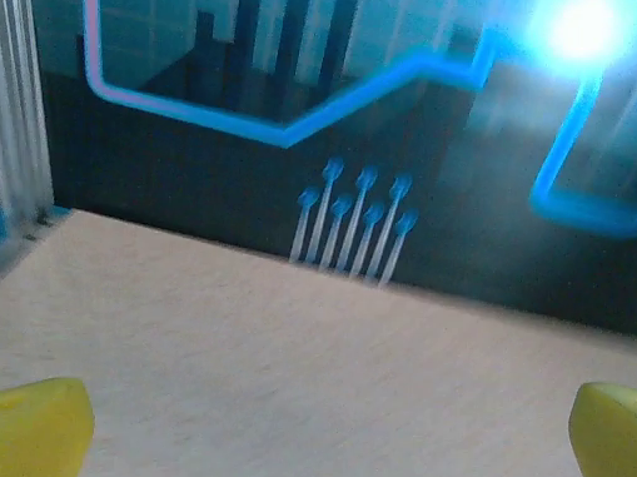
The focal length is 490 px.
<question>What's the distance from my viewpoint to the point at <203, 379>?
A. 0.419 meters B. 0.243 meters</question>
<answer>A</answer>
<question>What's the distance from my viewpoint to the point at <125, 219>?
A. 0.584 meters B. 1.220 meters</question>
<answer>A</answer>
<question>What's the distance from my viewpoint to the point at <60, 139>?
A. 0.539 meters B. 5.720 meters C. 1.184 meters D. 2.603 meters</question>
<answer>A</answer>
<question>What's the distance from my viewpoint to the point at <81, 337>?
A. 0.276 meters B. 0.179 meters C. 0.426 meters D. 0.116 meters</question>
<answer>C</answer>
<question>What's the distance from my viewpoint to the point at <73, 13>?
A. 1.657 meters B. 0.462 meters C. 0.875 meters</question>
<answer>B</answer>
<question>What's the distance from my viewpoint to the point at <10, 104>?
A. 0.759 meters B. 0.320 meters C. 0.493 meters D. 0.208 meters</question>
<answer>C</answer>
